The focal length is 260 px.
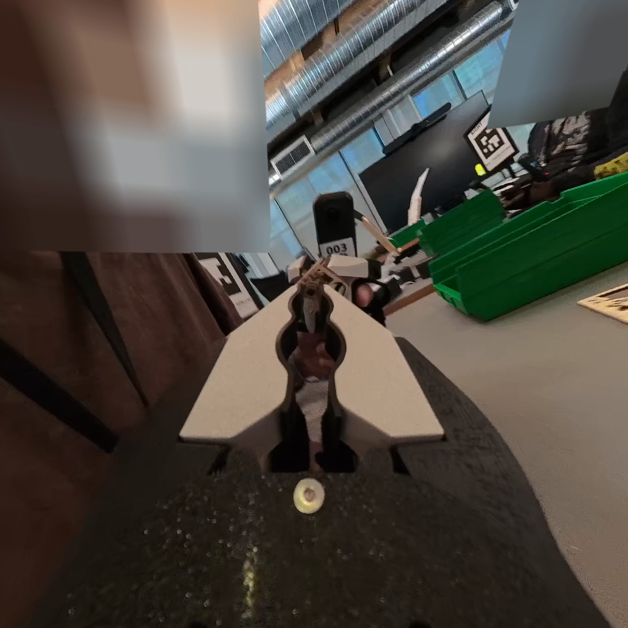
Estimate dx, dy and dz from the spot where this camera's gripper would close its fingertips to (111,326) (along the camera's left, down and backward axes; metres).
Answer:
(0.173, 0.026, -0.075)

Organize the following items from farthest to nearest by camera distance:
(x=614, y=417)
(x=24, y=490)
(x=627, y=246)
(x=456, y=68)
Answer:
(x=456, y=68) → (x=627, y=246) → (x=614, y=417) → (x=24, y=490)

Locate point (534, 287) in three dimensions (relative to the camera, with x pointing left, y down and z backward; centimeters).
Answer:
(-33.2, -3.9, -39.6)

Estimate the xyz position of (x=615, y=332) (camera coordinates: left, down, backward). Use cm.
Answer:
(-29.9, 1.9, -26.2)

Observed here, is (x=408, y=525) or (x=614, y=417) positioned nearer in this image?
(x=408, y=525)

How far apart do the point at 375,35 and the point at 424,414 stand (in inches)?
157.76

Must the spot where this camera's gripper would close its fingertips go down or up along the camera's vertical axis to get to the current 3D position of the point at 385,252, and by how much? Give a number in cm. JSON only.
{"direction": "up", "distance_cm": 50.2}

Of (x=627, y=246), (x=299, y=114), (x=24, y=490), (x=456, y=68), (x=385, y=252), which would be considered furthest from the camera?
(x=456, y=68)

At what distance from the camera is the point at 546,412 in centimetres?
22.1

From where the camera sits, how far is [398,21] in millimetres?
2716

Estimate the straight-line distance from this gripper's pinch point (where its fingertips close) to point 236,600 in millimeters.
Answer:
128

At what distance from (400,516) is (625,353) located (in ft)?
1.048

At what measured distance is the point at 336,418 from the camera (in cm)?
7.2

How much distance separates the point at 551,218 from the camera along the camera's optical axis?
1.735 ft

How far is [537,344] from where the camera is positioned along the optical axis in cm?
30.9

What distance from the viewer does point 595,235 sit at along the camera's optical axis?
14.26 inches

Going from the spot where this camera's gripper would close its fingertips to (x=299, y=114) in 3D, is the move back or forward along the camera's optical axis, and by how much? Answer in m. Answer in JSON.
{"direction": "forward", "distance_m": 3.057}

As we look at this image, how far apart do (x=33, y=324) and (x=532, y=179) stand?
1.432 m

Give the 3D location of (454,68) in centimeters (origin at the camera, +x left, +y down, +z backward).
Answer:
(-232.8, -405.2, -435.5)

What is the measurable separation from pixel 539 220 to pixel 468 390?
1.496 ft

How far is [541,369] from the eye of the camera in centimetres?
26.9

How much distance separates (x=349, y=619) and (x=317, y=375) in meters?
0.247

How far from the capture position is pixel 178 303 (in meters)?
0.317

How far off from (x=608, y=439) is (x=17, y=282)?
16.57 inches

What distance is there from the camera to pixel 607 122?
875 mm

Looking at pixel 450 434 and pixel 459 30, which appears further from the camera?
pixel 459 30

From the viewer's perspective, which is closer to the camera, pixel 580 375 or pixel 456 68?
pixel 580 375
